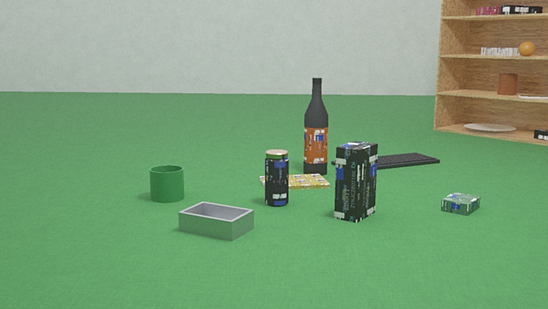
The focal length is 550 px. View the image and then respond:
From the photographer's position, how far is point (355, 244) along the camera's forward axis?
113.0 cm

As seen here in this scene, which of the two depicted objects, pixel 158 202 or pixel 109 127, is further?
pixel 109 127

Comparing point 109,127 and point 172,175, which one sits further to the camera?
point 109,127

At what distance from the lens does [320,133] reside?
168.2cm

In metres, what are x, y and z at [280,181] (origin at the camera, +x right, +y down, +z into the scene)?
(0.016, 0.066, 1.368)

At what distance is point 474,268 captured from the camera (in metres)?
1.01

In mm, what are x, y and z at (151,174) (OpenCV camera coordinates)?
(-317, 51, 1416)

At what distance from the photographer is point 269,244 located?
112.8cm

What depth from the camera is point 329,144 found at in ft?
7.29

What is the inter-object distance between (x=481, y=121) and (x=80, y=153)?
6.117 ft

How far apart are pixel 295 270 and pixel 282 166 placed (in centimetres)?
40.2

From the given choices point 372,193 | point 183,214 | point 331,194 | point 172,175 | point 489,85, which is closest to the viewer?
point 183,214

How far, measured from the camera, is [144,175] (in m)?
1.71

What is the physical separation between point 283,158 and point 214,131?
4.015 feet

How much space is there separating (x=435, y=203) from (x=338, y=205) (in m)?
0.30

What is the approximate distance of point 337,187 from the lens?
1.28 metres

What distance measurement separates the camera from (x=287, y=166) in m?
1.37
